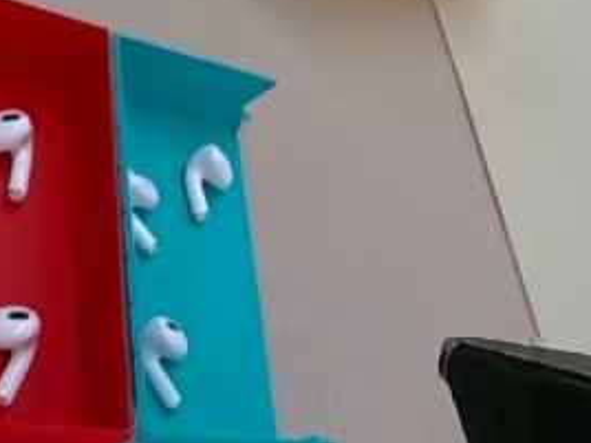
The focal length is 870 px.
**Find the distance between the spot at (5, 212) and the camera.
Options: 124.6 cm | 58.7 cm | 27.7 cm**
27.7 cm

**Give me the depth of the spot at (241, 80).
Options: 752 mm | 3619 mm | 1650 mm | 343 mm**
343 mm

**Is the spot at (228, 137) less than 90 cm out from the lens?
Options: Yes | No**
Yes

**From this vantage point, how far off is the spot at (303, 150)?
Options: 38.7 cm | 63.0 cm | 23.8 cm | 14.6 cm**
38.7 cm

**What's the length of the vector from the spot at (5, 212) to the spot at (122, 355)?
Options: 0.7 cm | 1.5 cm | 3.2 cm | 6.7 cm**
6.7 cm

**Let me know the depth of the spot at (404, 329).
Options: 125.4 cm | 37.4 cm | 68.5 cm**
37.4 cm

